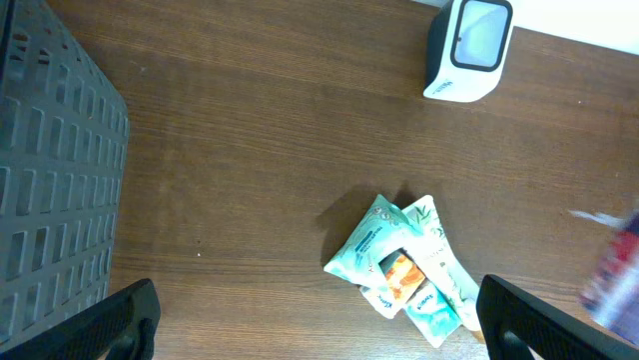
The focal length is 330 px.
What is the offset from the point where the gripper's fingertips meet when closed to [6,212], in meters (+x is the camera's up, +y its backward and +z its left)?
(0.017, -0.078, 0.169)

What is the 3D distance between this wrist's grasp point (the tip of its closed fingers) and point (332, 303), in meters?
0.366

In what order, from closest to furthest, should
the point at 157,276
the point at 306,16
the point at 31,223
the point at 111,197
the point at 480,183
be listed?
1. the point at 31,223
2. the point at 111,197
3. the point at 157,276
4. the point at 306,16
5. the point at 480,183

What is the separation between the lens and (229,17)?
42.9 centimetres

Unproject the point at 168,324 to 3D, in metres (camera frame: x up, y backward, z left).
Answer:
(-0.177, -0.398, 0.190)

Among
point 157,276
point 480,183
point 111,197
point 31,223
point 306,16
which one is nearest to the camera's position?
point 31,223

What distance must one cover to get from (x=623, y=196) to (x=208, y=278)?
2.183ft

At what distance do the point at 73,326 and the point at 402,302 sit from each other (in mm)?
418

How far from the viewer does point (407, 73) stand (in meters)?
0.472

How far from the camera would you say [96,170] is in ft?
0.948

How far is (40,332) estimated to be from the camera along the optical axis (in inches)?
8.74

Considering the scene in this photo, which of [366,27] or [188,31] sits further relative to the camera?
[366,27]

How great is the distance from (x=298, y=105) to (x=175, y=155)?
172 mm

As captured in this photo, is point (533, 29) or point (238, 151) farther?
point (533, 29)

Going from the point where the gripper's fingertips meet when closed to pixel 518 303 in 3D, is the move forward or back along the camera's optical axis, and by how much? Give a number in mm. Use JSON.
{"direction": "back", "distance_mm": 18}

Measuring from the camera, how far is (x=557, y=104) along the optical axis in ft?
1.701

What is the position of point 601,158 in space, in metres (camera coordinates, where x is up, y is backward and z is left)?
(0.037, -0.530, -0.462)

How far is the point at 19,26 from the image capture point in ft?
0.552

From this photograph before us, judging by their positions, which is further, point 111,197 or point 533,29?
point 533,29

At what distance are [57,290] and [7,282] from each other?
65 millimetres

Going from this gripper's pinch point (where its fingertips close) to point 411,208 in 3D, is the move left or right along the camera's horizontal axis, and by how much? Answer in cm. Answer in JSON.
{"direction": "right", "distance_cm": 12.2}

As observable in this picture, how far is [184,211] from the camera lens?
40.8 cm

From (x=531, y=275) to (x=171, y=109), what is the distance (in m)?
0.573

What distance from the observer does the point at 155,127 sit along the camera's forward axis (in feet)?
1.334

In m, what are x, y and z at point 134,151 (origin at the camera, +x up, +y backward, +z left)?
(0.037, -0.401, 0.233)

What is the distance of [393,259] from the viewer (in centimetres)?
42.3

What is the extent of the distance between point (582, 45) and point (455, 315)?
0.488 meters
